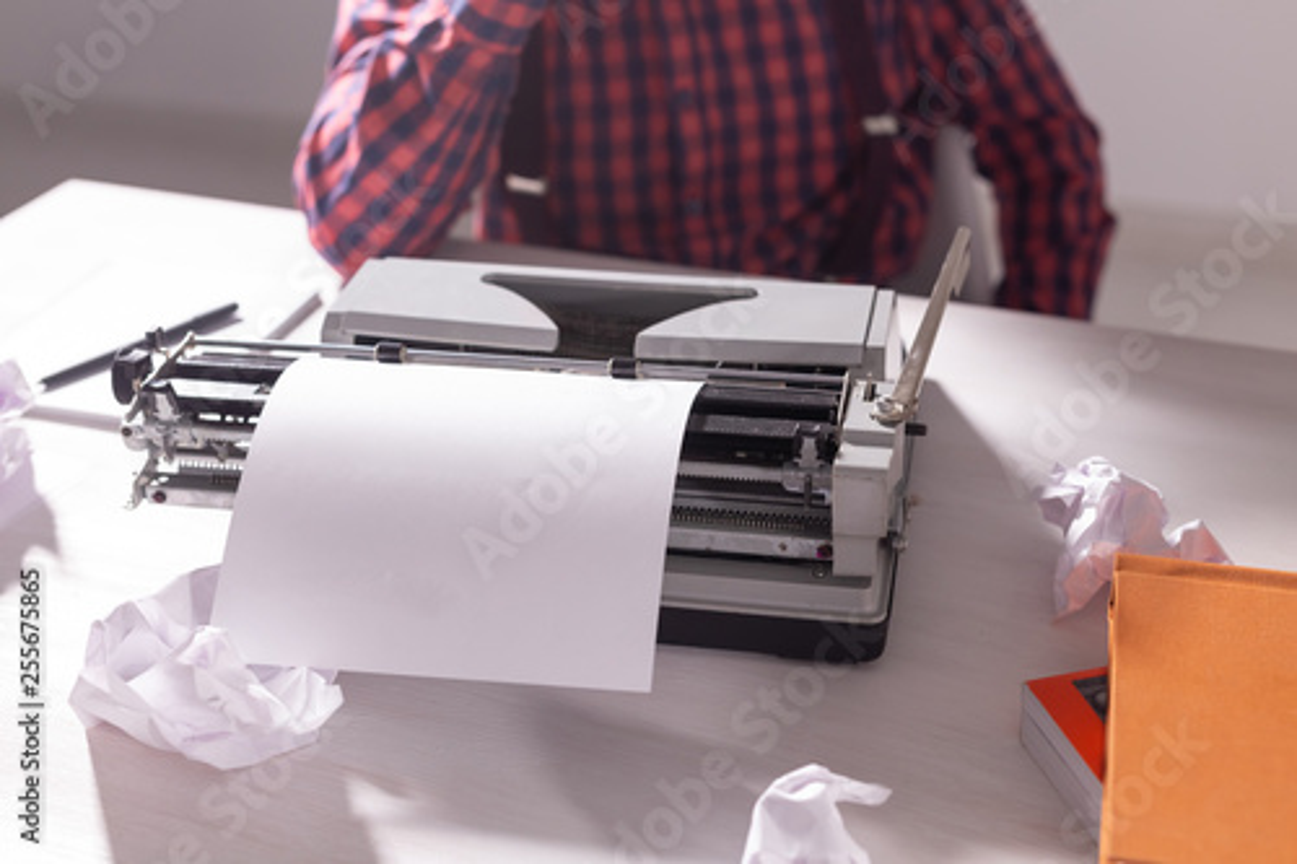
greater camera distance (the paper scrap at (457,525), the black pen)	The black pen
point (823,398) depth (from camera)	1.079 meters
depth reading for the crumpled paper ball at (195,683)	1.019 meters
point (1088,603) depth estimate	1.111 meters
